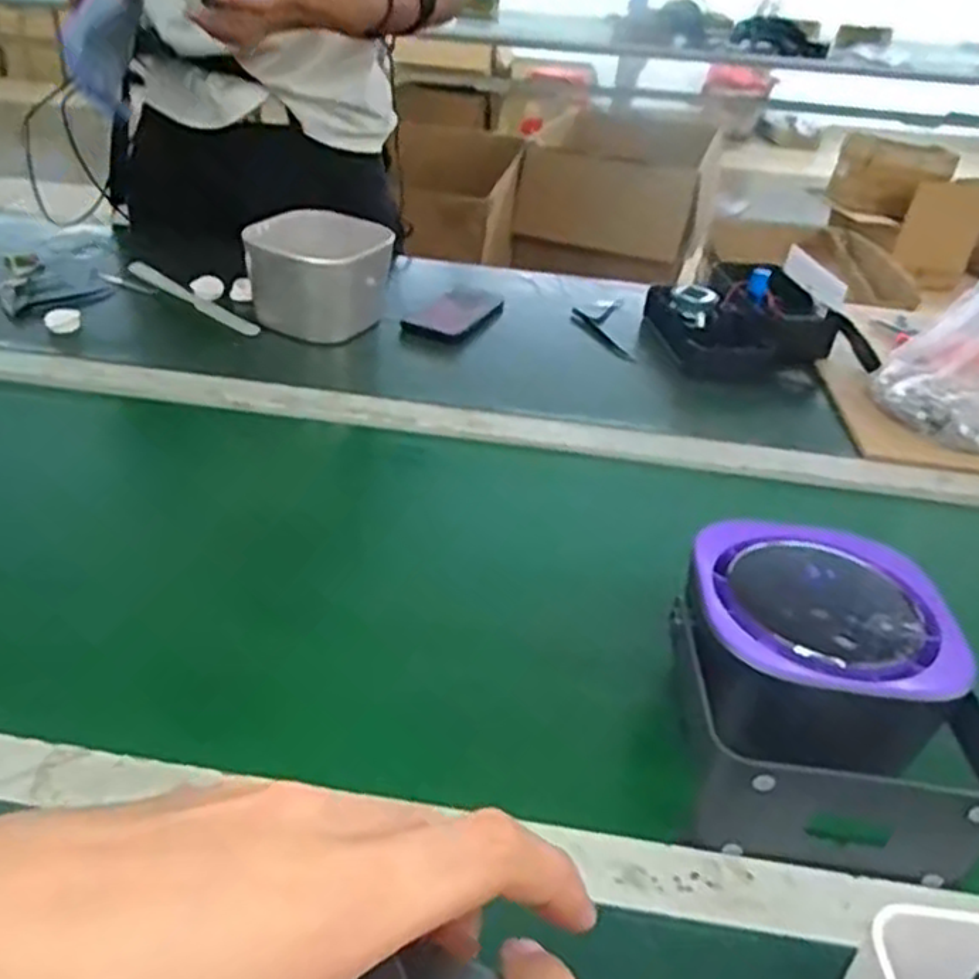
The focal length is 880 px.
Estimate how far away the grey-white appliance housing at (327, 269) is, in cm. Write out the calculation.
Edges: (245, 257), (394, 257)
Actual size ≈ 16.7 cm
Size in the image = 394 − 245 = 149 px
Depth = focal length × actual size ÷ size in the image = 880 × 16.7 ÷ 149 = 98.6 cm
